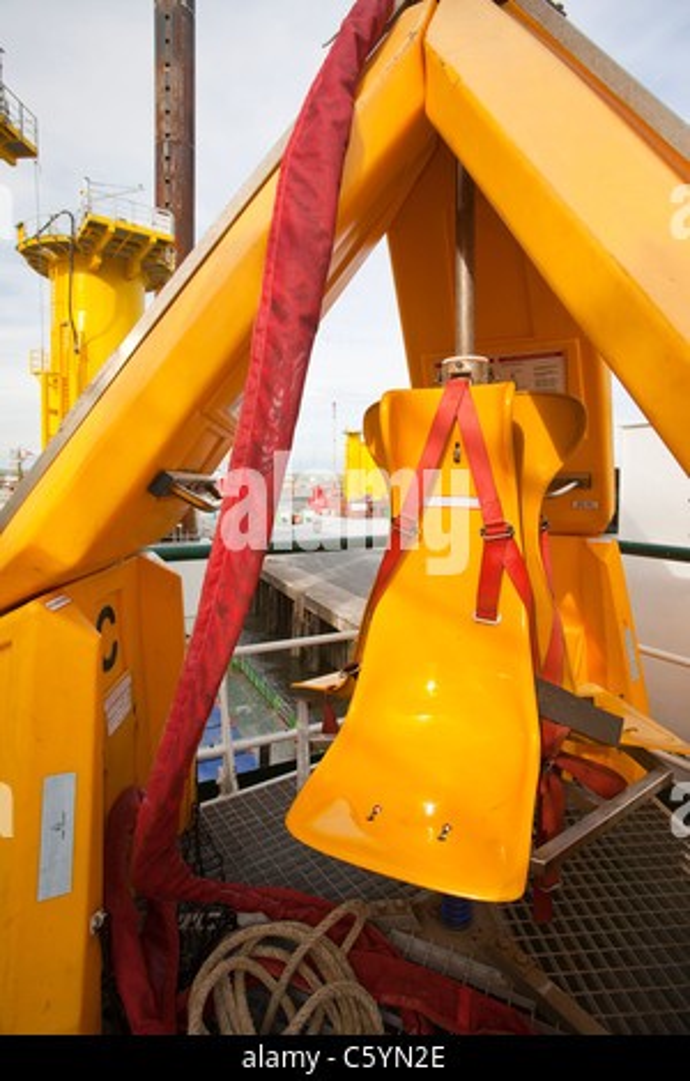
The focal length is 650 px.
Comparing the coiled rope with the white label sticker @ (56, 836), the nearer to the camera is the white label sticker.
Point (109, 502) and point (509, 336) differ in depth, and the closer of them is point (109, 502).
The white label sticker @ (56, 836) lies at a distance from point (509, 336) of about 169 centimeters.
